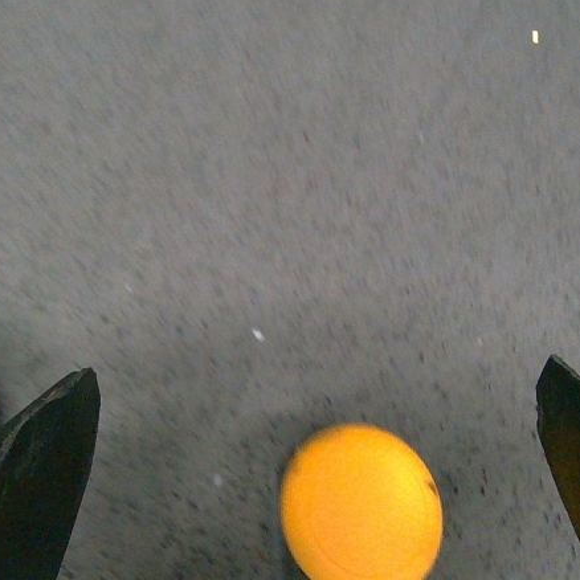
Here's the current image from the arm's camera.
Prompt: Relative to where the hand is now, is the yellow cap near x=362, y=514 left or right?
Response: right

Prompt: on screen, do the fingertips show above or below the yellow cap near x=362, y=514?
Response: above

